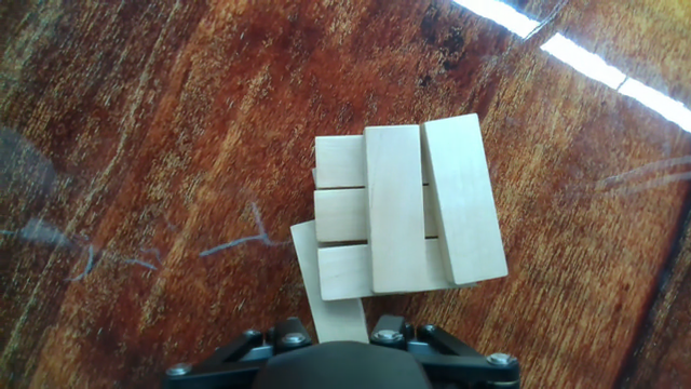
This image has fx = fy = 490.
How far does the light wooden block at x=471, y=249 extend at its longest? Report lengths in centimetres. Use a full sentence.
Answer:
The longest visible dimension of the light wooden block at x=471, y=249 is 7.4 cm.
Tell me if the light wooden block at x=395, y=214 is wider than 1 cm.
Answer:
yep
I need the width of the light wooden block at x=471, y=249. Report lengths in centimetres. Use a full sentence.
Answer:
To fit around the light wooden block at x=471, y=249, the fingers should spread 2.6 cm.
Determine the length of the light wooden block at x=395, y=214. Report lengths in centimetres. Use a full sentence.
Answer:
The longest measurement of the light wooden block at x=395, y=214 is around 7.4 cm.
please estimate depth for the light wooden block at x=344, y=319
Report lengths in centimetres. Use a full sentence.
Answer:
The light wooden block at x=344, y=319 sits 24.8 cm from the camera.
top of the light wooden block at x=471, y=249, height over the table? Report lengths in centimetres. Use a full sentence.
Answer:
Measured up from the table, the highest point of the light wooden block at x=471, y=249 is at 10.3 cm.
